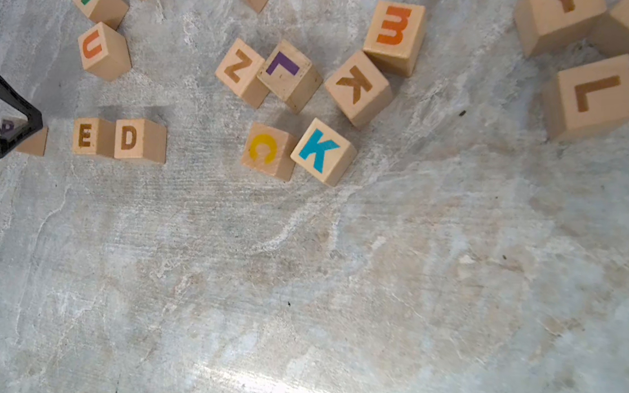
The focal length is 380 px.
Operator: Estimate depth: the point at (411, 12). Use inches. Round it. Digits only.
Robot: 10
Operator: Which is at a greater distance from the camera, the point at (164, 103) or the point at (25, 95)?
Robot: point at (25, 95)
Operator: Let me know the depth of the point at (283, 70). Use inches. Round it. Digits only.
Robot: 10
